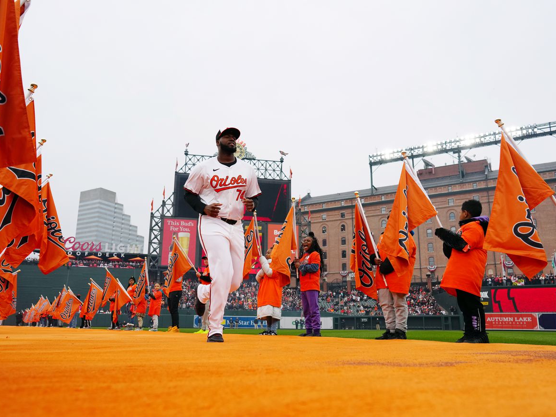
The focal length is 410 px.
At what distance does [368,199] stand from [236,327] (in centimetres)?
4694

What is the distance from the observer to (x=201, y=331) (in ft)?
38.6

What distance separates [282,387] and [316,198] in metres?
77.5

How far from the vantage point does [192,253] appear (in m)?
38.6

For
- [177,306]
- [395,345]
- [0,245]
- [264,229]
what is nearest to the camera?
[395,345]

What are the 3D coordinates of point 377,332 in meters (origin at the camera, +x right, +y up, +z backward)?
(3.98, -4.96, -16.24)

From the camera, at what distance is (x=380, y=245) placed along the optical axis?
7.14 m

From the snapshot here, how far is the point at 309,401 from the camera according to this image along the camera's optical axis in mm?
1233

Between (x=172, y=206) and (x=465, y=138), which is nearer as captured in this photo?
(x=172, y=206)

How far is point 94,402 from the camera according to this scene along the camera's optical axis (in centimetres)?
122

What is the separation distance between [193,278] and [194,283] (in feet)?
6.57

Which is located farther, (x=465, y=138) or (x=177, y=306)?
(x=465, y=138)

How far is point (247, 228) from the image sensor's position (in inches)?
515

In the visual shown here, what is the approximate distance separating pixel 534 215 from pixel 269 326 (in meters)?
57.1

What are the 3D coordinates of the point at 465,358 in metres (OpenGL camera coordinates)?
(1.27, -1.01, -2.71)

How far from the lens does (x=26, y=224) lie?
308cm

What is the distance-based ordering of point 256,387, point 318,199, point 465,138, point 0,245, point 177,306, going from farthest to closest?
point 318,199 → point 465,138 → point 177,306 → point 0,245 → point 256,387

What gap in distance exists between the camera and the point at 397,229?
705 centimetres

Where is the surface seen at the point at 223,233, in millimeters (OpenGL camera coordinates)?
(-604, -282, -4577)

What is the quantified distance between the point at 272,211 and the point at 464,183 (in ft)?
119

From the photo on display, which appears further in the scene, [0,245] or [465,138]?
[465,138]

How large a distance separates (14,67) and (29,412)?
216 centimetres

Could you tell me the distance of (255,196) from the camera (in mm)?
5145
